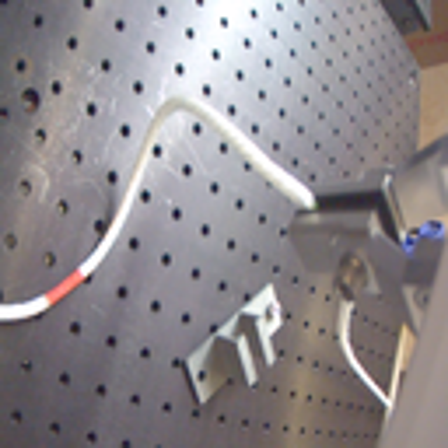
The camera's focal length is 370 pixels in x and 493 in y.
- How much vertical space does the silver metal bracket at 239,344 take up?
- ~1.1 inches
